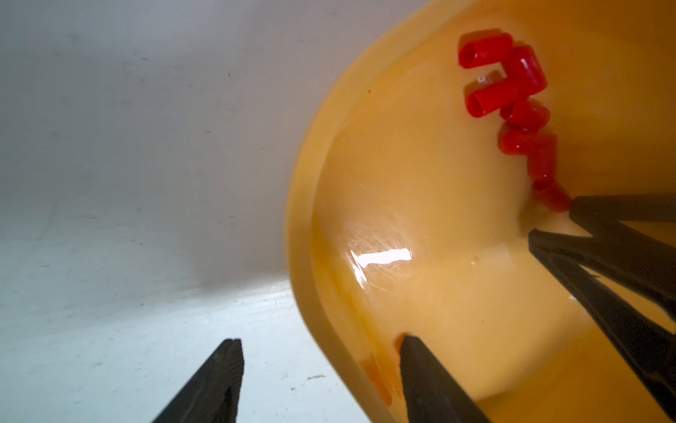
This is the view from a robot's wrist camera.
how far behind point column 30, row 99, depth-wise, is point column 365, row 319, in centimetres?
Approximately 5.9 cm.
